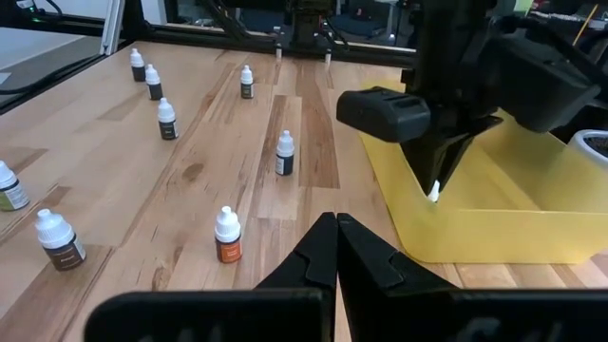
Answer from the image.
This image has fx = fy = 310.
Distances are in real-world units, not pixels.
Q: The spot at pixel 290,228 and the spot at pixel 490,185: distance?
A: approx. 247mm
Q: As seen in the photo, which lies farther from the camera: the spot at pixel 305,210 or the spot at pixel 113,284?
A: the spot at pixel 305,210
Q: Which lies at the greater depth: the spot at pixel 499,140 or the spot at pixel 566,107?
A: the spot at pixel 499,140
